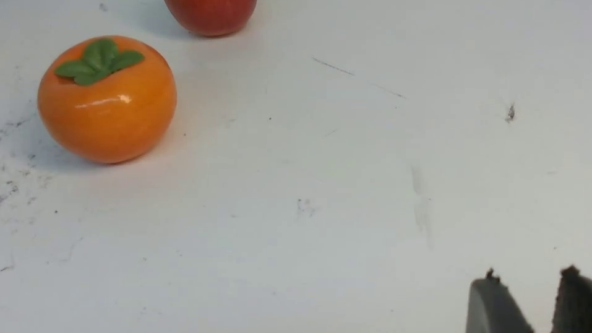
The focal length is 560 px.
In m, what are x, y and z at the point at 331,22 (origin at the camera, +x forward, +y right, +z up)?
(0.488, 0.031, 0.124)

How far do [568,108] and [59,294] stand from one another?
0.324m

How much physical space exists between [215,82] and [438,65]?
169 mm

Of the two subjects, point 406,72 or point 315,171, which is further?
point 406,72

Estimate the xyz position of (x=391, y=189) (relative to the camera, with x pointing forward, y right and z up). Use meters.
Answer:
(0.322, 0.055, -0.013)

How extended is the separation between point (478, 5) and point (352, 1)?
110 millimetres

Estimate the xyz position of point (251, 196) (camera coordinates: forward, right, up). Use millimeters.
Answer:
(329, -26, -18)

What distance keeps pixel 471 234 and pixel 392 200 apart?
0.155 ft

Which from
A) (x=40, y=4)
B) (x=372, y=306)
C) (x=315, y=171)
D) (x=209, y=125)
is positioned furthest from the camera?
(x=40, y=4)

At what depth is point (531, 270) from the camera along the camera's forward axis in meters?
0.270

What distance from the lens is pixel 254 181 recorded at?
34.0 cm

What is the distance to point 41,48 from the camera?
0.504m

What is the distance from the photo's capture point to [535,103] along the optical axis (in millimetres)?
371

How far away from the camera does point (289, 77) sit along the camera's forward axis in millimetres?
427

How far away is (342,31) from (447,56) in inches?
3.70

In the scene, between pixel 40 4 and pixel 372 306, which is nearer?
pixel 372 306

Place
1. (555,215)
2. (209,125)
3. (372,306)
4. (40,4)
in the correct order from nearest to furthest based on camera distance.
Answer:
(372,306)
(555,215)
(209,125)
(40,4)

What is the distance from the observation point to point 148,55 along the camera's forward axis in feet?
1.162

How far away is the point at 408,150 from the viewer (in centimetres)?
34.7

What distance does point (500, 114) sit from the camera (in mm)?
366

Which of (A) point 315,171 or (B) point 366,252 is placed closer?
(B) point 366,252

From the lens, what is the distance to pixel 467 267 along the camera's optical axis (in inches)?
10.83

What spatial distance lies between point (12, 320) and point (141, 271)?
0.212 feet
